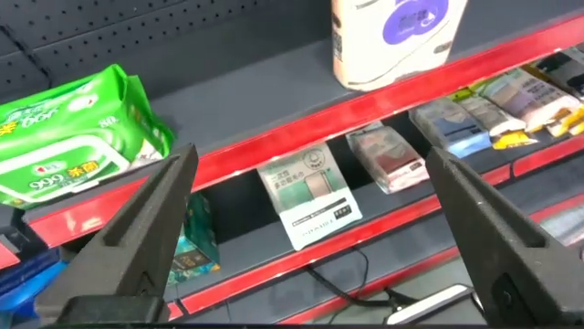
Locate a white purple-printed toilet-roll pack and estimate the distance from the camera (cm).
(x=397, y=37), 33.3 centimeters
Point to any red-edged grey metal shelf.
(x=273, y=137)
What is the depth value of the green plastic wipes pack at (x=74, y=137)? Tell me briefly.
Roughly 27.9 centimeters.
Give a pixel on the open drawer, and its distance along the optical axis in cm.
I don't see any open drawer in this image.
